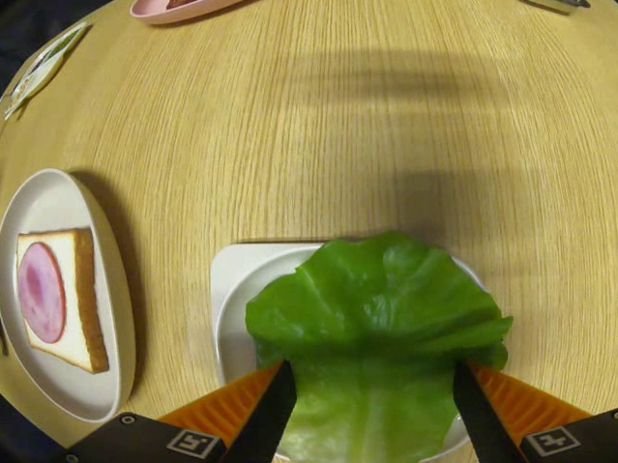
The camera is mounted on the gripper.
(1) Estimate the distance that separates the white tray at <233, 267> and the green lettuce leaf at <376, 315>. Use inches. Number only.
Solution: 3.1
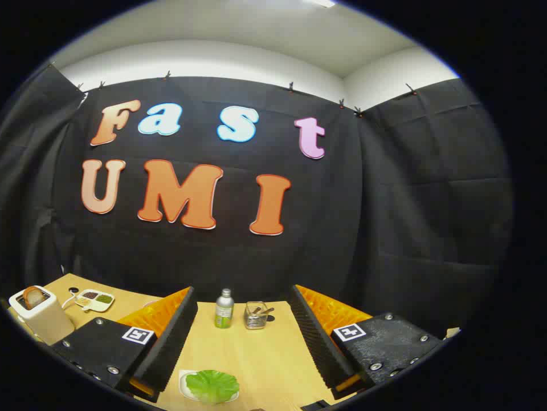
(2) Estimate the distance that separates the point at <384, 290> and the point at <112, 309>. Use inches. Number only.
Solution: 45.8
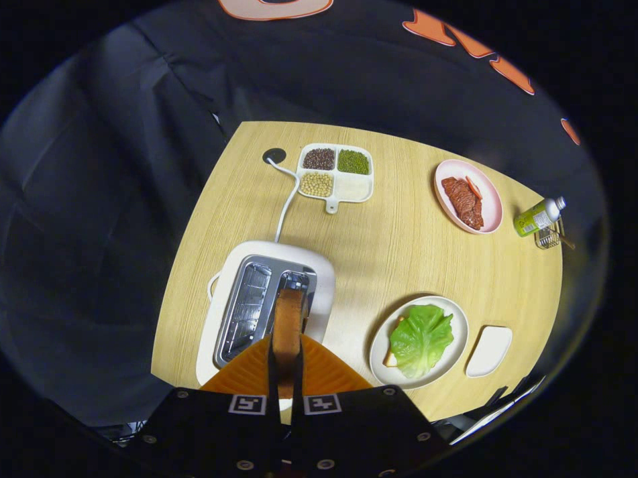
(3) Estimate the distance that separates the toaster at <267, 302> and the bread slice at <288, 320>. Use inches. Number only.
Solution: 4.1
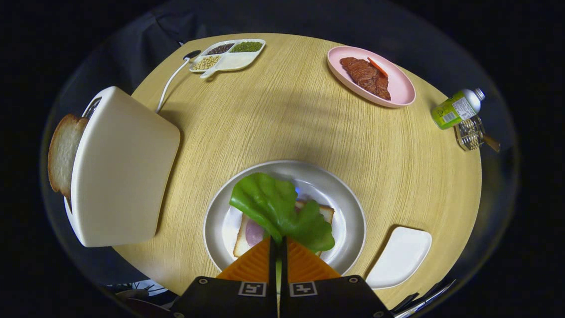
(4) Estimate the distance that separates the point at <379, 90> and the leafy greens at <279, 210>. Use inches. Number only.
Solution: 11.3
